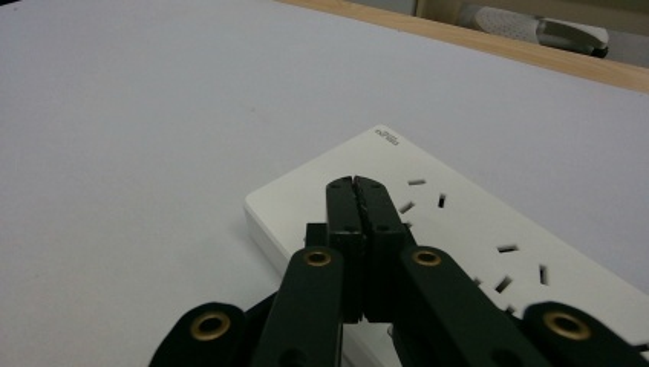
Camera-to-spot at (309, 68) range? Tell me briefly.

Maybe 10.6 in.

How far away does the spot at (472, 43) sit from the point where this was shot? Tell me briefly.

13.5 in or so.

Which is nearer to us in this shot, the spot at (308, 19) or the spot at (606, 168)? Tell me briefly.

The spot at (606, 168), by the look of it.

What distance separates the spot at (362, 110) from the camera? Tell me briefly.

Somewhere near 8.9 in.

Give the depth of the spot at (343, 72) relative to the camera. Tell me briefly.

Depth: 10.4 in.

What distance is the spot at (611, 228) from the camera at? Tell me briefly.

It's 6.2 in away.

